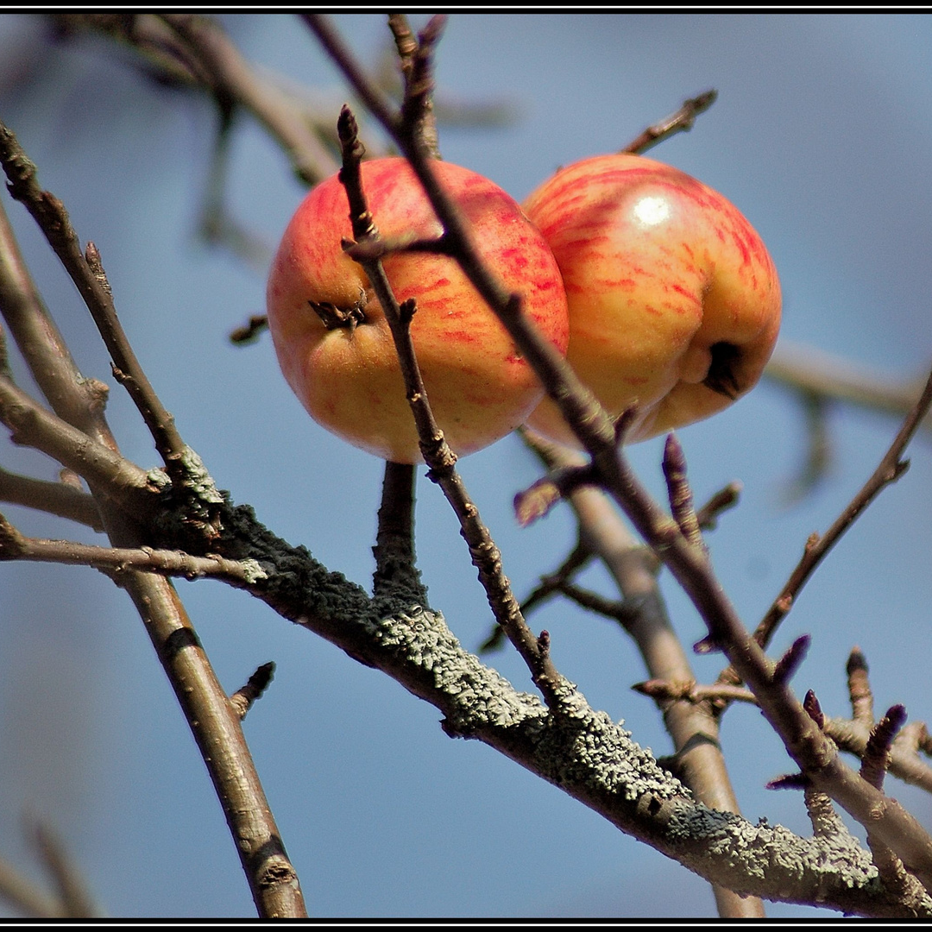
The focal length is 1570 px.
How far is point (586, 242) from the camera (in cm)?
41.0
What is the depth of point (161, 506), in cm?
35.7
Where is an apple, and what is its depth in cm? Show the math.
Pixel: (442, 322)
Opposite edges: (273, 269), (562, 349)
Apparent span = sqrt((562 - 273)**2 + (349 - 269)**2) = 300 px
Real span ~ 7.1 cm
Distance = focal length * real span / apparent span = 1570 * 7.1 / 300 = 37.2 cm
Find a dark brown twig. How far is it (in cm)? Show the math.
Pixel: (435, 436)
Opposite edges: (339, 116), (548, 702)
Apparent span = sqrt((548 - 339)**2 + (702 - 116)**2) = 622 px
Real span ~ 12.6 cm
Distance = focal length * real span / apparent span = 1570 * 12.6 / 622 = 31.8 cm
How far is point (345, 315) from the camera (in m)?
0.373
